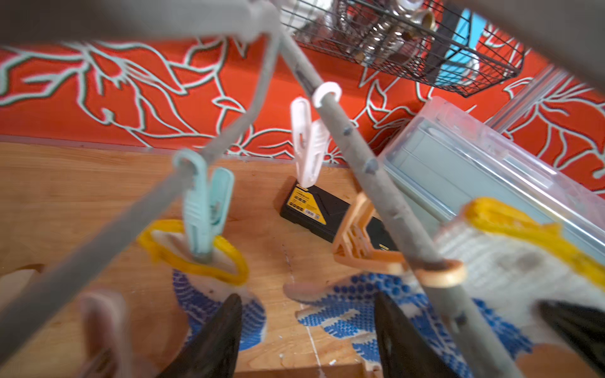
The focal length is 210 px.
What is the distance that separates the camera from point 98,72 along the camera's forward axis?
31.9 cm

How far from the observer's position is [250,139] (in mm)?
467

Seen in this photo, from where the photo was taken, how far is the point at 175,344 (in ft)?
0.80

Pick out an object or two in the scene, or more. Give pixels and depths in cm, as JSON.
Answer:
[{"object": "yellow label", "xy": [302, 201], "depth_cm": 40.6}, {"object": "black case", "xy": [330, 211], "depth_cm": 41.2}]

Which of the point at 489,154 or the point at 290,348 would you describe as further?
the point at 489,154

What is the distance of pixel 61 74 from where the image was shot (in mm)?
309

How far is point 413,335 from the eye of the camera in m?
0.07

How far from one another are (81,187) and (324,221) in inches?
15.11

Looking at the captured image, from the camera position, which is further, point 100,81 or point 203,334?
point 100,81

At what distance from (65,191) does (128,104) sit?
0.502 feet

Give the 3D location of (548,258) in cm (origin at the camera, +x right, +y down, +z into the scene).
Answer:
(9.1, 2.7, 8.0)

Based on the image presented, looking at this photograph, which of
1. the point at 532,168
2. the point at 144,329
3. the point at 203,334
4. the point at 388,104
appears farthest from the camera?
the point at 388,104

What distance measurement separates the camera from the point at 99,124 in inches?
14.52

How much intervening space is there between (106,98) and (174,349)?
368 millimetres

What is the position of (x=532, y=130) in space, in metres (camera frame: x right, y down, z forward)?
(0.577, -0.125, 0.537)

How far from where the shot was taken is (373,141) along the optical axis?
0.55 metres

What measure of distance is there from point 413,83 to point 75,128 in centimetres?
64.8

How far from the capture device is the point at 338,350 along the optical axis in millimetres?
293
